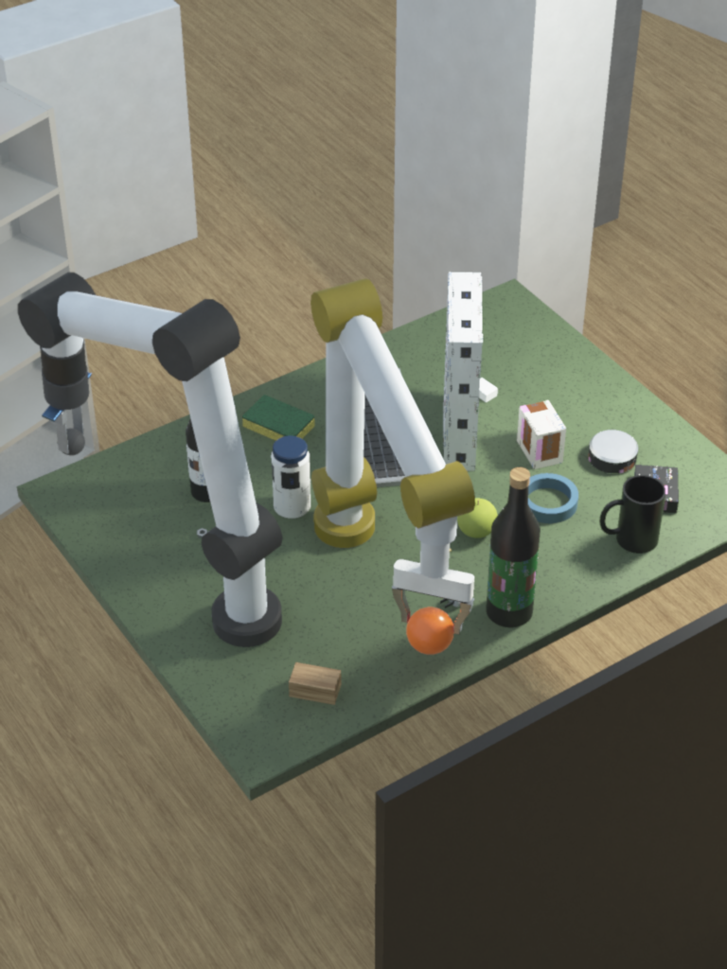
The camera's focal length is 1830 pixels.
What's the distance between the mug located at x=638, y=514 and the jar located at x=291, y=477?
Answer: About 58 cm apart.
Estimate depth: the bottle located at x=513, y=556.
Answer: 283 cm, roughly.
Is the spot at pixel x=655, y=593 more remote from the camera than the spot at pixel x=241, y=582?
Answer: yes
